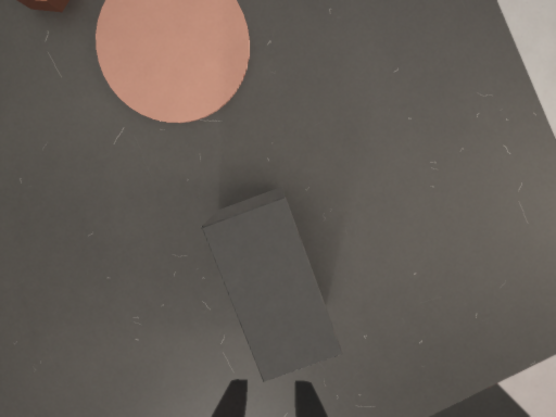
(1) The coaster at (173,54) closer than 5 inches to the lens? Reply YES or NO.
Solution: NO
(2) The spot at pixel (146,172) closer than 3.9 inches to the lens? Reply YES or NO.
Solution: NO
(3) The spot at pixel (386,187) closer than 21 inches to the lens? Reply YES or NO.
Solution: YES
